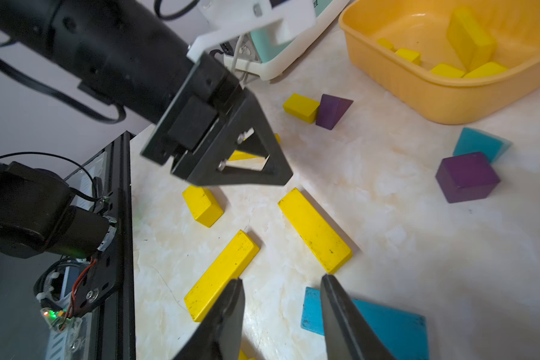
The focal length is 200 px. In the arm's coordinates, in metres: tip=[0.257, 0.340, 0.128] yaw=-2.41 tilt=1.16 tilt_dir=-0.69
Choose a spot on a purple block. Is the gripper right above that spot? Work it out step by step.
Purple block: at (466, 176)
Where the gripper would land: (326, 316)
Gap right in the picture ≈ 0.136 m
Gap up in the picture ≈ 0.085 m
Picture right, in the arm's axes = (cos(yaw), sin(yaw)) = (cos(-2.41), sin(-2.41)) = (-0.744, -0.668)
Picture up, in the arm's axes = (-sin(yaw), cos(yaw)) = (0.668, -0.744)
Move = gap right × picture right + gap up × picture up = 0.136 × (-0.744, -0.668) + 0.085 × (0.668, -0.744) = (-0.044, -0.154) m
Goal = tip + move = (0.257, 0.340) + (-0.044, -0.154) = (0.213, 0.186) m
Length of the move = √((-0.044)² + (-0.154)²) = 0.160 m
Lined up (within 0.02 m)? 0.160 ≥ 0.02, so no
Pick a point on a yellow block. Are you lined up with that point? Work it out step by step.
Yellow block: at (332, 251)
Where the gripper would land: (326, 316)
Gap right in the picture ≈ 0.015 m
Gap up in the picture ≈ 0.046 m
Picture right, in the arm's axes = (cos(yaw), sin(yaw)) = (cos(-2.41), sin(-2.41)) = (-0.744, -0.668)
Picture up, in the arm's axes = (-sin(yaw), cos(yaw)) = (0.668, -0.744)
Move = gap right × picture right + gap up × picture up = 0.015 × (-0.744, -0.668) + 0.046 × (0.668, -0.744) = (0.020, -0.044) m
Goal = tip + move = (0.257, 0.340) + (0.020, -0.044) = (0.277, 0.296) m
Length of the move = √(0.020² + (-0.044)²) = 0.048 m
Lined up (within 0.02 m)? 0.048 ≥ 0.02, so no
